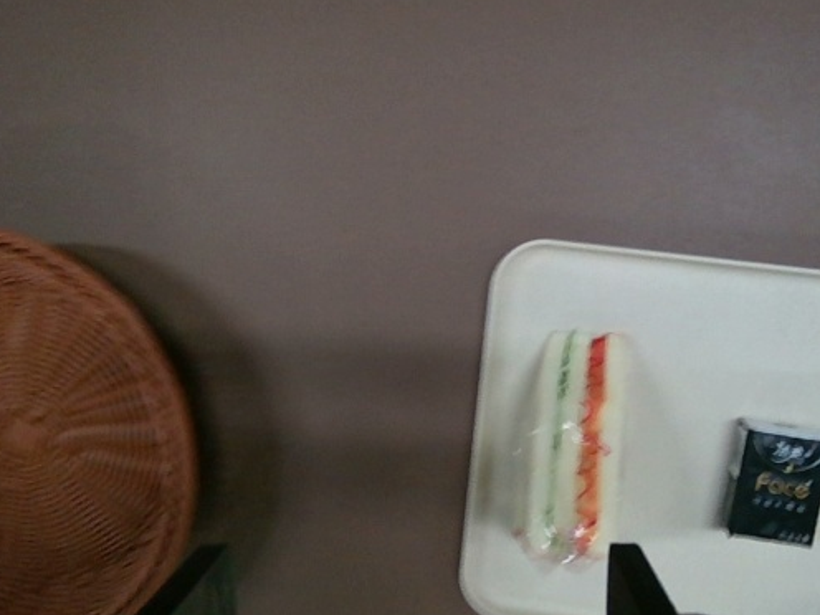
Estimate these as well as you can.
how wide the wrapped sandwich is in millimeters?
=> 58 mm
